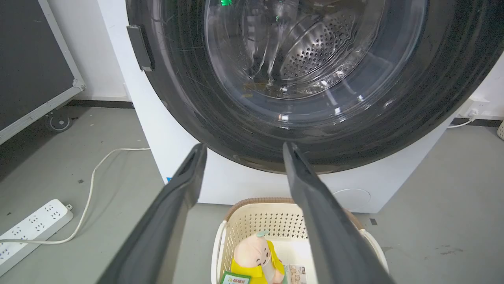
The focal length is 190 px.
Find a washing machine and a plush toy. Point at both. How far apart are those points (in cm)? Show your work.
Washing machine: pixel (343, 77), depth ≈ 34.9 cm
Plush toy: pixel (256, 262), depth ≈ 35.0 cm
Offset across the image ≈ 37.7 cm
Depth offset = 35.0 - 34.9 = 0.1 cm
Total distance = √(offset across the image² + depth offset²) = √(37.7² + 0.1²) = 37.7 cm
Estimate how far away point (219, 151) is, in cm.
37.7
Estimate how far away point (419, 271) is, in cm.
45.7
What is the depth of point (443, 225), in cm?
54.8
